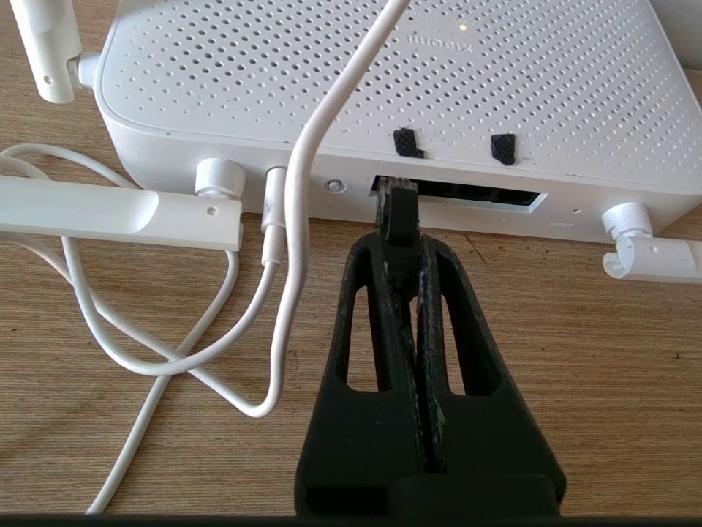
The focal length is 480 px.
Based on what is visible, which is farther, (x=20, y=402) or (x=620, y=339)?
(x=620, y=339)

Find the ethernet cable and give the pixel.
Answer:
(398, 207)

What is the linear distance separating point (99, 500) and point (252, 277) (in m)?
0.067

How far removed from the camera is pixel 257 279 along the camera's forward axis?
143 mm

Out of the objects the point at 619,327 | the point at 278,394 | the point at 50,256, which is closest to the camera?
the point at 278,394

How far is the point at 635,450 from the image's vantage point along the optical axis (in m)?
0.136

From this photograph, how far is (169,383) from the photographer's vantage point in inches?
4.97

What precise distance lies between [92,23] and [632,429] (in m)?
0.221

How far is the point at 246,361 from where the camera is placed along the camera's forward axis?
13.2cm

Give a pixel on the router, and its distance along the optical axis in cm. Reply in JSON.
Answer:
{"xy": [403, 94], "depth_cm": 13.8}

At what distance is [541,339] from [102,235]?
128mm

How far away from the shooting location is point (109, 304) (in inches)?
5.24

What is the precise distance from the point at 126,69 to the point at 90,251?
52 mm

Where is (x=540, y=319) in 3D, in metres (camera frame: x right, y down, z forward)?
(0.060, 0.018, 0.151)

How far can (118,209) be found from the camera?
4.76 inches

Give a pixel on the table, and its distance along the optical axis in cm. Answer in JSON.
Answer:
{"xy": [622, 380], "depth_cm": 14.6}

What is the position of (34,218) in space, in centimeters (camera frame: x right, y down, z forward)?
(-7.7, -1.1, 11.7)

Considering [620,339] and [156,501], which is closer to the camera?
[156,501]

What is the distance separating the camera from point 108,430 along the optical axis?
119 millimetres

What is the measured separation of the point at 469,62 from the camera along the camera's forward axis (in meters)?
0.148
